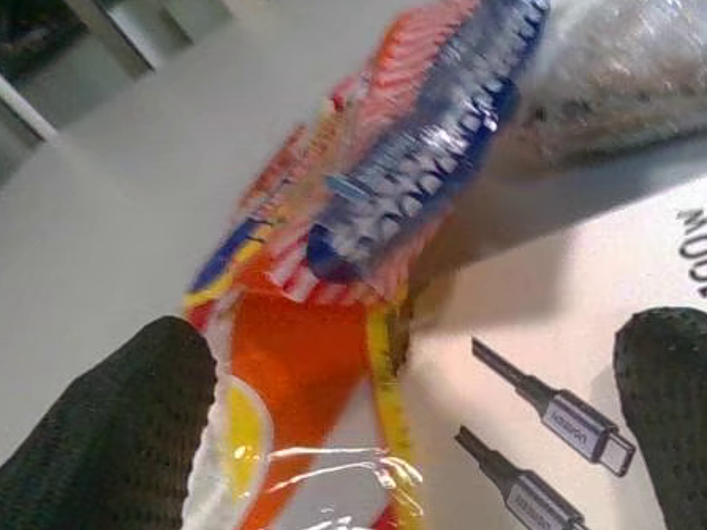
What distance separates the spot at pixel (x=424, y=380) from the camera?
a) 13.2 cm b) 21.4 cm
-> a) 13.2 cm
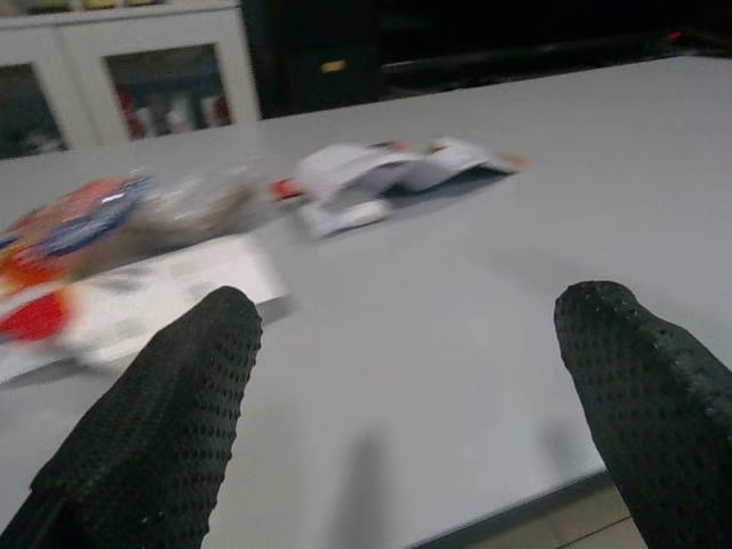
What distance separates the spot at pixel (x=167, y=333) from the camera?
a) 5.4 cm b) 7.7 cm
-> b) 7.7 cm
